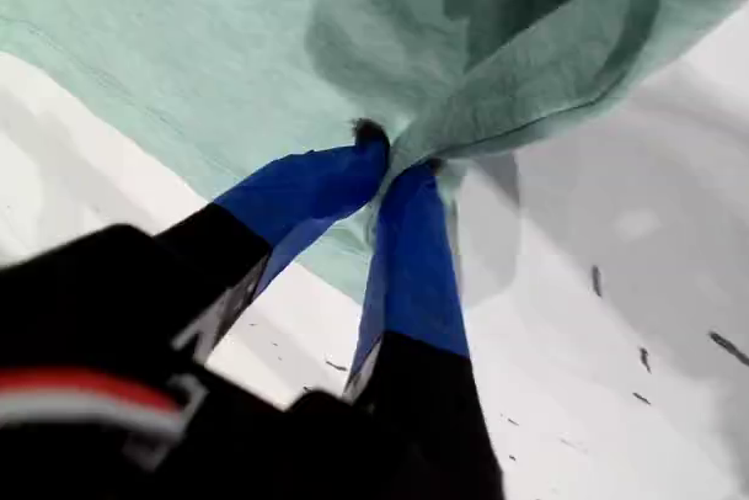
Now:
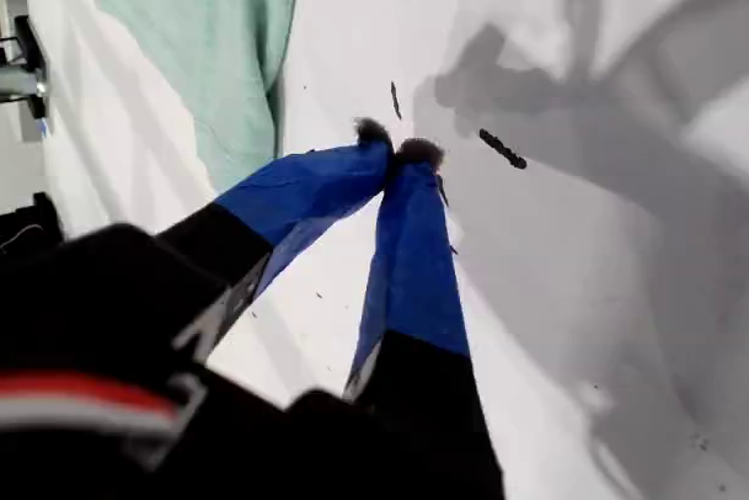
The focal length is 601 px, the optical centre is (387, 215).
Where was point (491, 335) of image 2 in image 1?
[668, 429]
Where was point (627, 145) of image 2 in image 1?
out of view
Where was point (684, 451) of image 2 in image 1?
out of view
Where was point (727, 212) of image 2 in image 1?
out of view
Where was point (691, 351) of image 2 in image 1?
out of view
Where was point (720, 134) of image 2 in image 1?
out of view
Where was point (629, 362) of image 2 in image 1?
out of view
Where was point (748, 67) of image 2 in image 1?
out of view
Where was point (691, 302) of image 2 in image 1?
out of view
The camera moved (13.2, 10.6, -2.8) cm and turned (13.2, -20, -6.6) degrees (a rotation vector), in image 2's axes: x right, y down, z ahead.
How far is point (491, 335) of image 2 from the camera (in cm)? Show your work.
In image 1: (668, 429)
Lens distortion: small
With the camera's turn undone = (668, 429) rotated by (-13.2, 20, 6.6) degrees = (1015, 766)
Disparity in x = 1015 − 491 = 524 px
Pixels from centre = 1015 − 387 = 628 px
Depth = (focal length × move right − pixels from centre × move ahead) ÷ disparity = (601 × 13.2 − 628 × (-2.8)) ÷ 524 = (7933.2 − (-1758.4)) ÷ 524 = 9691.6 ÷ 524 = 18.5 cm
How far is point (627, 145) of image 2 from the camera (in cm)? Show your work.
In image 1: out of view, so can't triangulate
Depth ≈ 13.3 cm
